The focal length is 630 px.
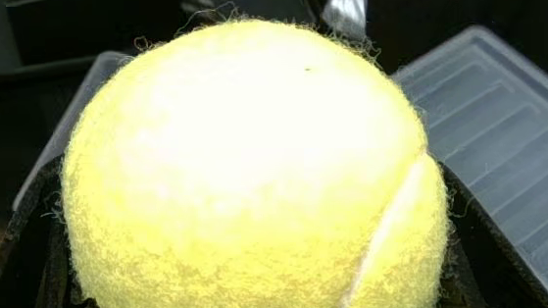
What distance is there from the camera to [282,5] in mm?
683

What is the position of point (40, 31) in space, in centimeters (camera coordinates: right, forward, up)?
(-21.9, 57.6, 11.4)

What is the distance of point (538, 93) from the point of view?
2.139 ft

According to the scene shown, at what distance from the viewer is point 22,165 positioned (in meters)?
0.552

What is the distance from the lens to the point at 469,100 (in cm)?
63.9

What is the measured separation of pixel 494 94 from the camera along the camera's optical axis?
0.646 m

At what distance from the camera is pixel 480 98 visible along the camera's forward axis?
642 mm

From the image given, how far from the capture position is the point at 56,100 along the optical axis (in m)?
0.596

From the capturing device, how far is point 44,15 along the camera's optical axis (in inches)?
22.11

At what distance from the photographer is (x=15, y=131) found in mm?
572
